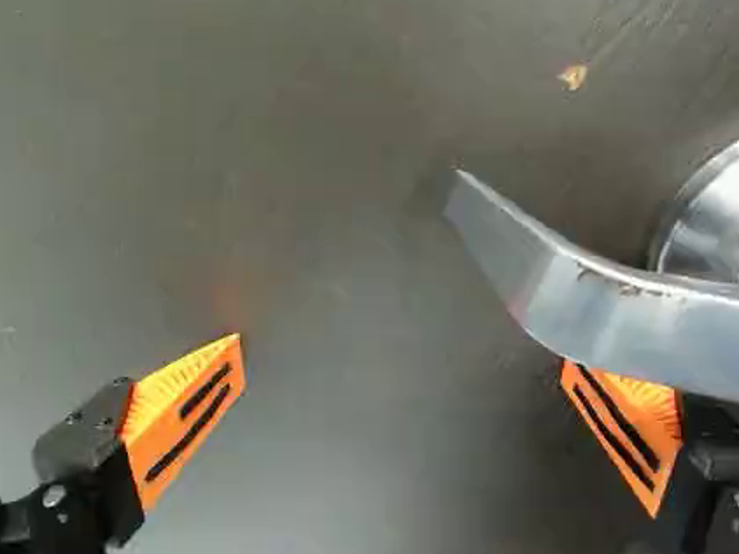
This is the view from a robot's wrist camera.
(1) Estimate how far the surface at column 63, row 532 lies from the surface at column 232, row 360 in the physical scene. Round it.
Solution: around 3 inches
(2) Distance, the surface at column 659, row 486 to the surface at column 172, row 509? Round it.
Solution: around 9 inches
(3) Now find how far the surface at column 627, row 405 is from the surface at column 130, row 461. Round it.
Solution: around 6 inches
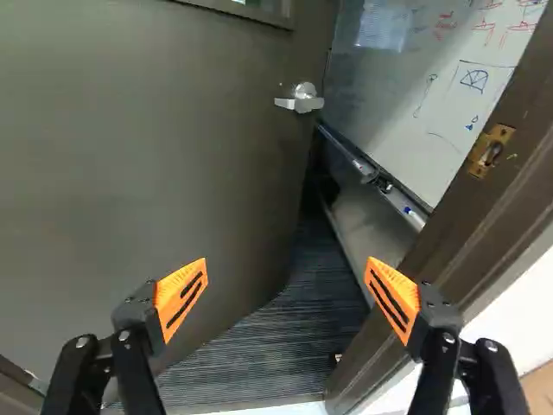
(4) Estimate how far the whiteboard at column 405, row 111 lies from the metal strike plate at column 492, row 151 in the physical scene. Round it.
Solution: around 29 inches
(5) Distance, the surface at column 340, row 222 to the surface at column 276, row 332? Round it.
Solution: around 39 inches
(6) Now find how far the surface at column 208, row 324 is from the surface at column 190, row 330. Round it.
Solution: around 3 inches
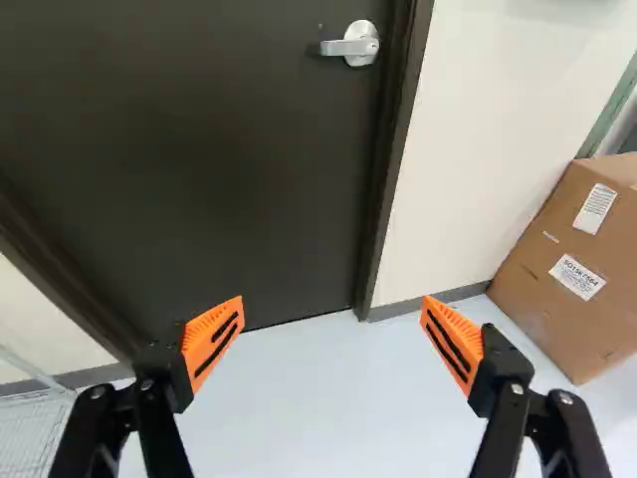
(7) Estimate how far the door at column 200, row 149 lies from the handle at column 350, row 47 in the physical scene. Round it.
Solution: around 15 inches
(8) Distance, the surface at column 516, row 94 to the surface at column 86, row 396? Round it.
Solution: around 35 inches
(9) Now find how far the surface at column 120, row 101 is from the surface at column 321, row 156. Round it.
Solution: around 17 inches
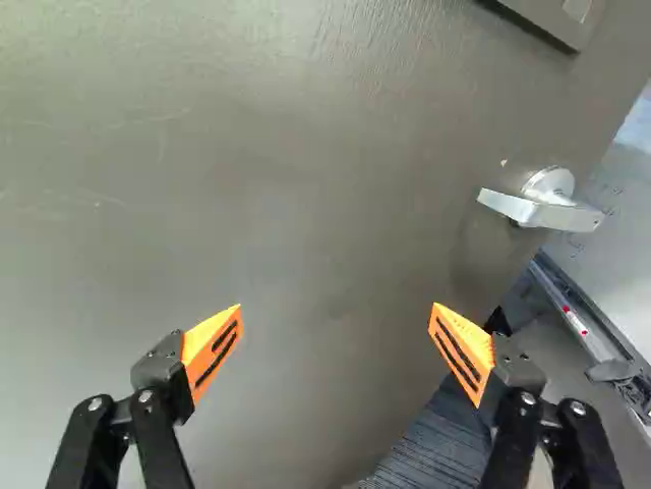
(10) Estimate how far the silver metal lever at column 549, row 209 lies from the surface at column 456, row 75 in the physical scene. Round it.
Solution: around 7 inches
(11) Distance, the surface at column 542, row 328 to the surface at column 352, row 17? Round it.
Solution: around 57 inches
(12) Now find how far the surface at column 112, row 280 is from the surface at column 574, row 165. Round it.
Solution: around 22 inches
